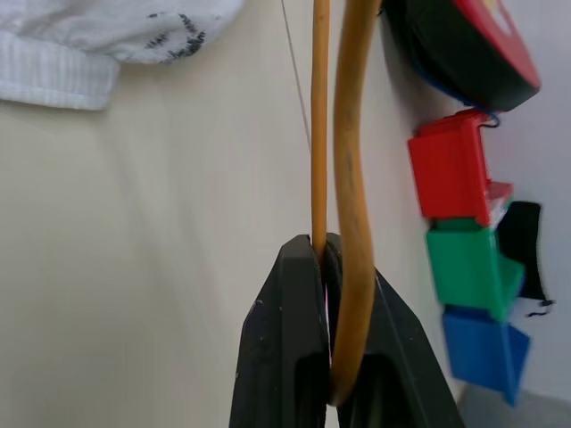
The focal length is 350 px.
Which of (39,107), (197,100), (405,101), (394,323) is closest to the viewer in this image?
(394,323)

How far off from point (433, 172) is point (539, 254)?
0.944ft

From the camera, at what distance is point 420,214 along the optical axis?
1.475ft

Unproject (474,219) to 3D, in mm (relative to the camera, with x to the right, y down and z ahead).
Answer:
(230, 6, 419)

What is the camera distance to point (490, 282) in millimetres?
426

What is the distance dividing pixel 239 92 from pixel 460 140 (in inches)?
11.00

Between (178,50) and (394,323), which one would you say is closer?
(394,323)

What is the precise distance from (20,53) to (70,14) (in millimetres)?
24

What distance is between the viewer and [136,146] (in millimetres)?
169

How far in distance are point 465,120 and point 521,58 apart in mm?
91

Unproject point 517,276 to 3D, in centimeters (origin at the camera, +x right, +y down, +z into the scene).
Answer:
(33.9, 9.0, 50.3)

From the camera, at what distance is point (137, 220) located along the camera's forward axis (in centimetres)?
16.9

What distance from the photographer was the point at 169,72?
0.598ft

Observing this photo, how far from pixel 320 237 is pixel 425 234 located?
0.415m

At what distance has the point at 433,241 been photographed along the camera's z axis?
1.493ft

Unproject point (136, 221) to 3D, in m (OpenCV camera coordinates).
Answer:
(-0.070, 0.003, 0.168)

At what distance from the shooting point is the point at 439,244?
0.451 metres

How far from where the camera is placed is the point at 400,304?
6.8 centimetres

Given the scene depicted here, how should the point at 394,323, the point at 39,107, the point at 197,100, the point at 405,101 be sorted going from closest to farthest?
1. the point at 394,323
2. the point at 39,107
3. the point at 197,100
4. the point at 405,101

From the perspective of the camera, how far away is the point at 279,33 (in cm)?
25.4

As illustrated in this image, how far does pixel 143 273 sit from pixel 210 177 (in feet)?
0.212

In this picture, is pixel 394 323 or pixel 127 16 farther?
pixel 127 16

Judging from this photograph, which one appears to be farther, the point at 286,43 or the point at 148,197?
the point at 286,43
